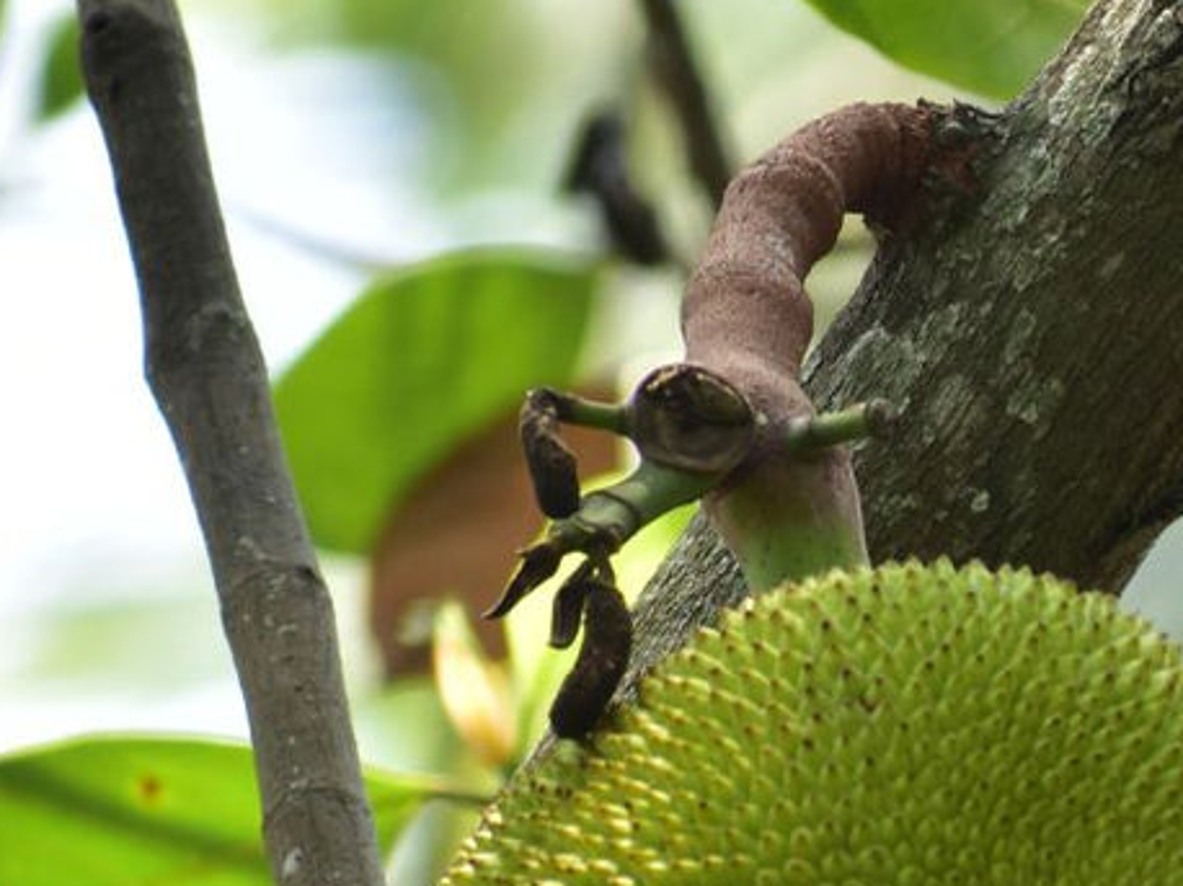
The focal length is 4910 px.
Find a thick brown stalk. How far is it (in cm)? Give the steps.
Location: (778, 329)
Edges: (750, 579), (851, 102)
Span in the image = √((851 - 750)² + (579 - 102)²) = 488 px
True span ≈ 9.7 cm
Distance = focal length · true span / span in the image = 4910 · 9.7 / 488 = 97.6 cm
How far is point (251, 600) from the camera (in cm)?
107.7
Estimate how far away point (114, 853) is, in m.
1.172
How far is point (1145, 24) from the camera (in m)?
0.971
